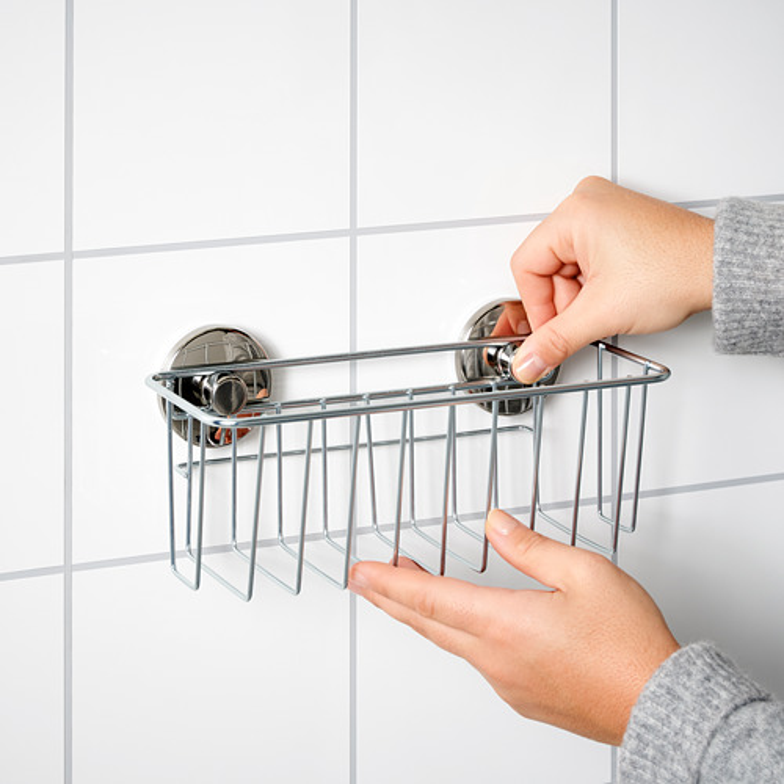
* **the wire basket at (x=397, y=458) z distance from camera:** 71.7cm.
